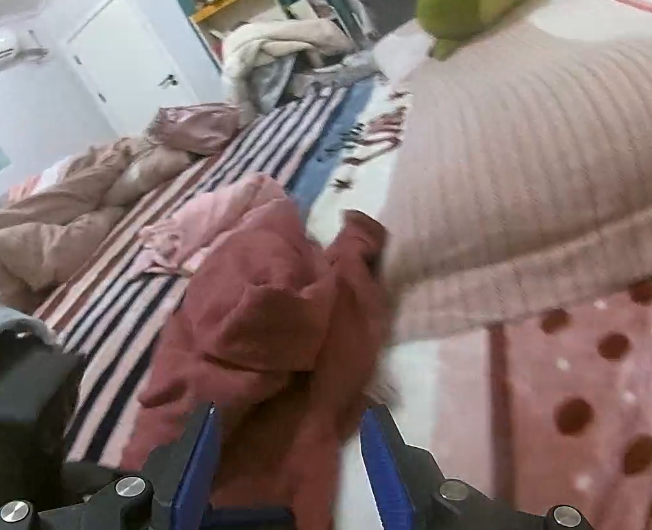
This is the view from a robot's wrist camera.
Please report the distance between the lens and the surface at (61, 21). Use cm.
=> 261 cm.
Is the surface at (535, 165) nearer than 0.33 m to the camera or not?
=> Yes.
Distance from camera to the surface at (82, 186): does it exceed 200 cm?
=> No.
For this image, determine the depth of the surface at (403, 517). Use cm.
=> 7 cm.
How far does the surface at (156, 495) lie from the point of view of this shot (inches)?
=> 3 in.
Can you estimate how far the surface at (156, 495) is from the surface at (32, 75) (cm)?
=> 389 cm.
